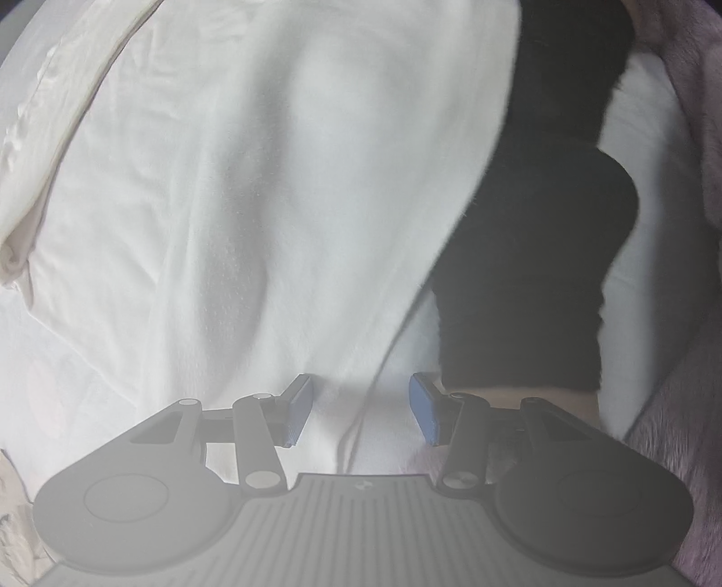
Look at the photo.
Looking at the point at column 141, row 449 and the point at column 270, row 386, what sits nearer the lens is the point at column 141, row 449.
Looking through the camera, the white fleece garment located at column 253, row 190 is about fifteen centimetres away.
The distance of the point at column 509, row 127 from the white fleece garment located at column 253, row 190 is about twelve centimetres.
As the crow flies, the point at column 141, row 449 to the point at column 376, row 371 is ten centimetres.
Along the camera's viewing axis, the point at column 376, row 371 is fourteen centimetres out.
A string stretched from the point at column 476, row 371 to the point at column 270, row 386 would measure nine centimetres.
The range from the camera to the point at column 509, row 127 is thirteen centimetres.
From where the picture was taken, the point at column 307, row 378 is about fourteen centimetres away.
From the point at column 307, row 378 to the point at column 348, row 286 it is four centimetres.
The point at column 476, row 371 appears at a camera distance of thirteen centimetres.
